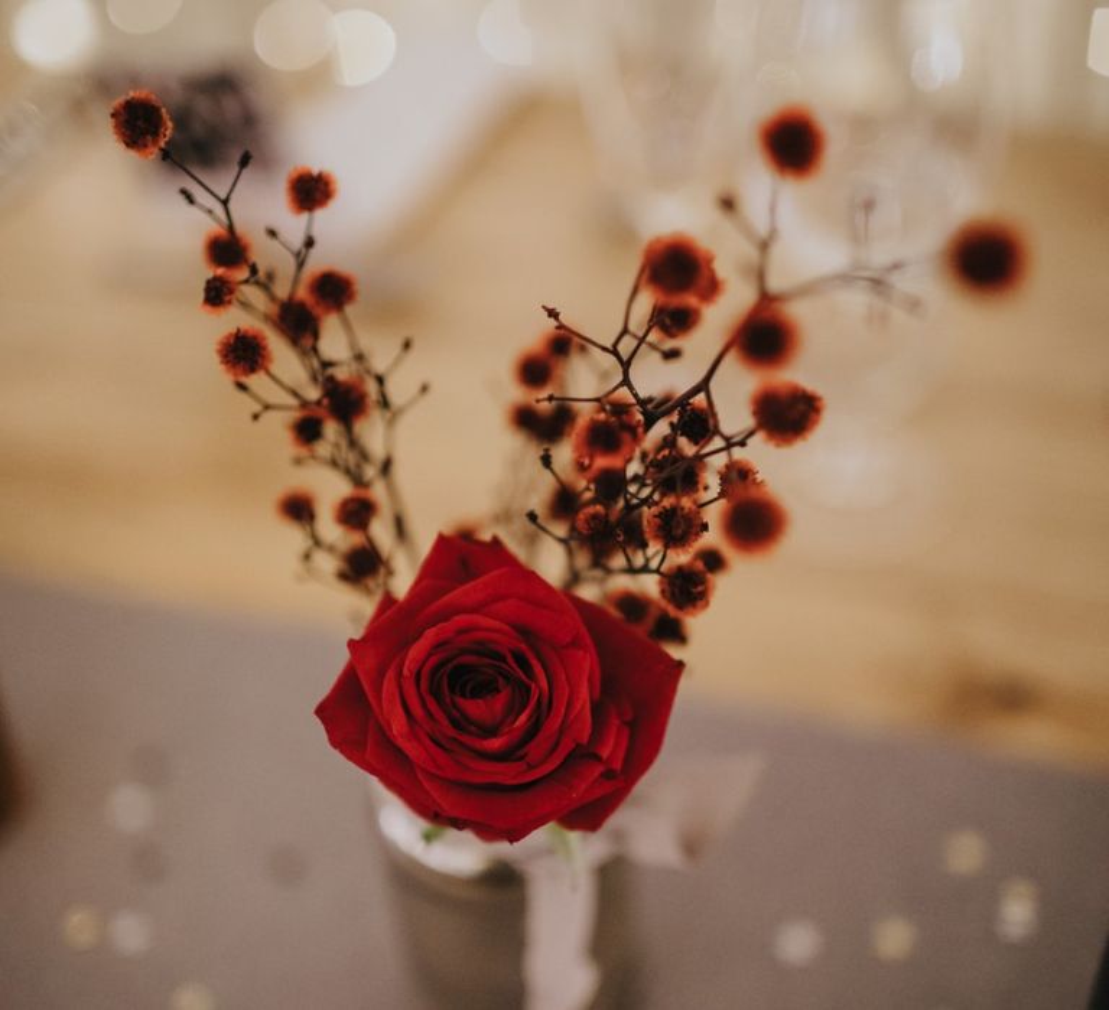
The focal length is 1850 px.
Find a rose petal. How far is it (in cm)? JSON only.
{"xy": [631, 694], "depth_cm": 33.9}
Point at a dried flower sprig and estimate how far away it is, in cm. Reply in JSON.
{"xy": [685, 432], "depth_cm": 33.1}
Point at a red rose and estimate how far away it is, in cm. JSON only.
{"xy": [501, 697], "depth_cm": 32.8}
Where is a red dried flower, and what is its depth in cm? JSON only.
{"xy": [986, 256], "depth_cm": 34.2}
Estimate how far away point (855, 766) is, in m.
0.48
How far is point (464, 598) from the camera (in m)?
0.33
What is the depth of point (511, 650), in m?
0.33
